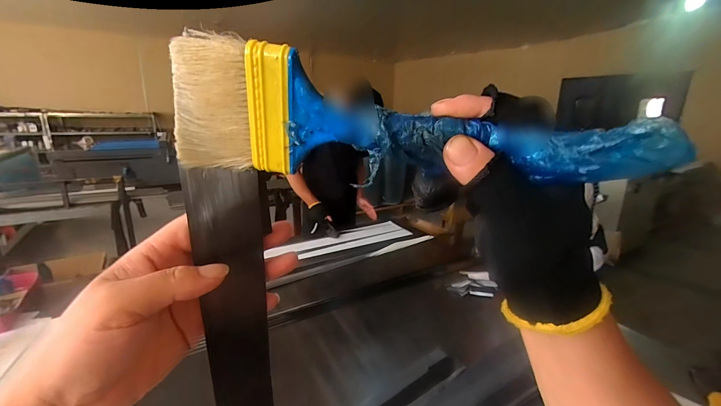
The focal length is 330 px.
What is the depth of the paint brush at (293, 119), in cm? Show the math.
Opposite edges: (174, 96), (696, 152)
True size across the view ≈ 28.4 cm
Apparent size = √((696 − 174)² + (152 − 96)²) = 525 px
Depth = focal length × true size / apparent size = 330 × 28.4 / 525 = 17.9 cm
